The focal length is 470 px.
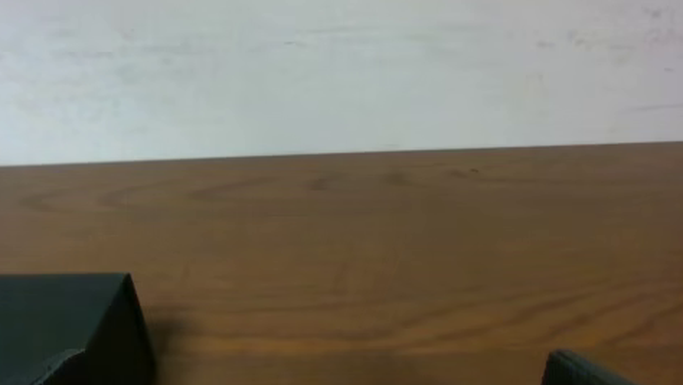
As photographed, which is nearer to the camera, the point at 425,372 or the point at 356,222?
the point at 425,372

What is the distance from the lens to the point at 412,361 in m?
0.31

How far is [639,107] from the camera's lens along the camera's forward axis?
0.62 m

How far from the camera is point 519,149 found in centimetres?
62.6

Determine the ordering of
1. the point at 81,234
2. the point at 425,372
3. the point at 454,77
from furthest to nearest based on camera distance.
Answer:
the point at 454,77, the point at 81,234, the point at 425,372

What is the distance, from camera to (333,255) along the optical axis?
1.369 feet

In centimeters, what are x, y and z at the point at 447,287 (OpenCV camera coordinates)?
(8.5, 7.7, 37.8)

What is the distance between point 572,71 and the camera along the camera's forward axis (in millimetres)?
591

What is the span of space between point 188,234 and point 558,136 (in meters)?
0.48

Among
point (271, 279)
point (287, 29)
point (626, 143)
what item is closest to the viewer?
point (271, 279)

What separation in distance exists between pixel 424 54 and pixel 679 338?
38.2cm

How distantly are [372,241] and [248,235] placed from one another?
11.9cm

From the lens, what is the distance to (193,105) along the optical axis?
581mm

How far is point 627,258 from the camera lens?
41.2cm

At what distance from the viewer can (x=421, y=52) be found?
1.866 ft

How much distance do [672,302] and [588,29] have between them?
0.34 m

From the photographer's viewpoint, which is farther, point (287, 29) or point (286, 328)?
point (287, 29)

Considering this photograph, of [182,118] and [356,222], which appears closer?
[356,222]

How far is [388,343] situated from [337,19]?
0.38 metres

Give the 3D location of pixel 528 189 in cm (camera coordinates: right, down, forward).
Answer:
(20.4, -0.2, 52.7)

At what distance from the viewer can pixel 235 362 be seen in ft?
1.01

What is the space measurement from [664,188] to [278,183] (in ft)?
1.40

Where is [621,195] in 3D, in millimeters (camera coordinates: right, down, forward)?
(299, 4, 515)
